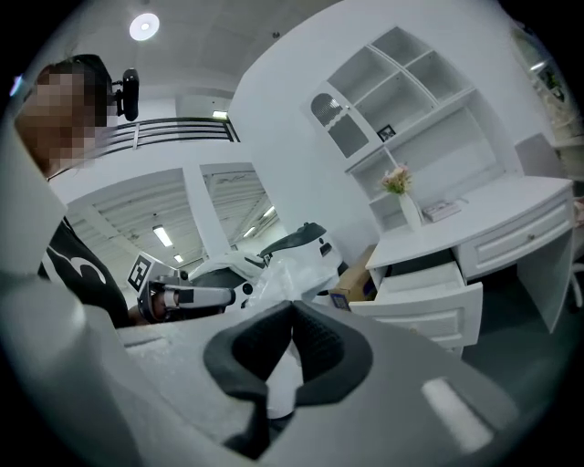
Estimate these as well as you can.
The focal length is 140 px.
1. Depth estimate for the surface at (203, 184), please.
About 143.7cm.
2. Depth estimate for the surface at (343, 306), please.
About 68.8cm.
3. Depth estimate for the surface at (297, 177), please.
About 150.0cm.
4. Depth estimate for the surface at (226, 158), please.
About 174.5cm.
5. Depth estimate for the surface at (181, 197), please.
About 206.9cm.
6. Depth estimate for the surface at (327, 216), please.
About 139.6cm.
